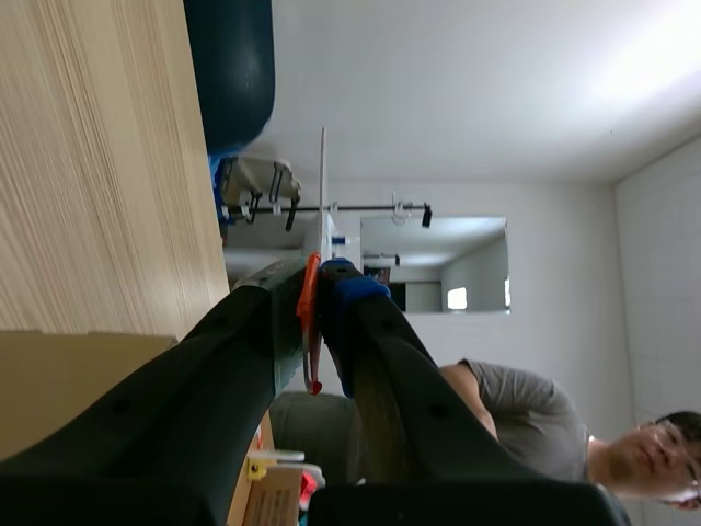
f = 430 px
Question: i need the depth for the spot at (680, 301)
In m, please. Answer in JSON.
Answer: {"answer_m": 1.997}

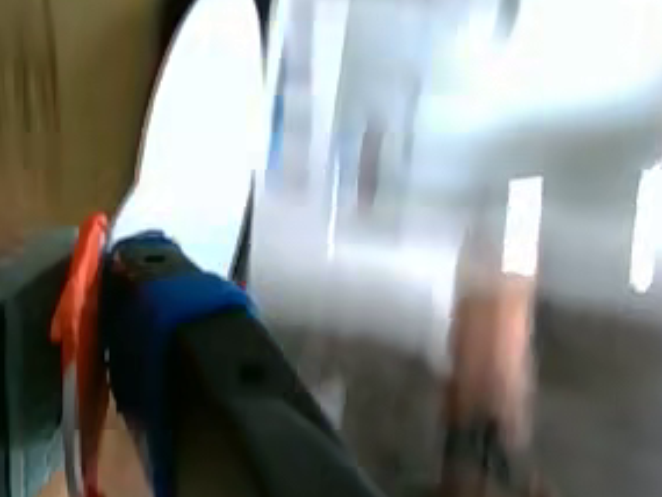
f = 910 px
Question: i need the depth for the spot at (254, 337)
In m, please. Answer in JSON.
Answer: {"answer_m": 0.094}

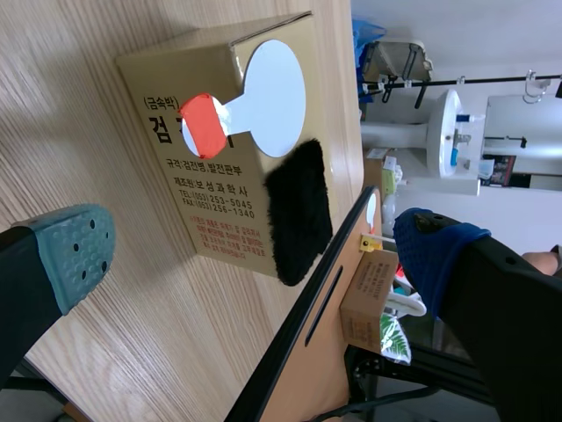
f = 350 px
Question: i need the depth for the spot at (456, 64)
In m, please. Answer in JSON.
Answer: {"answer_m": 2.199}

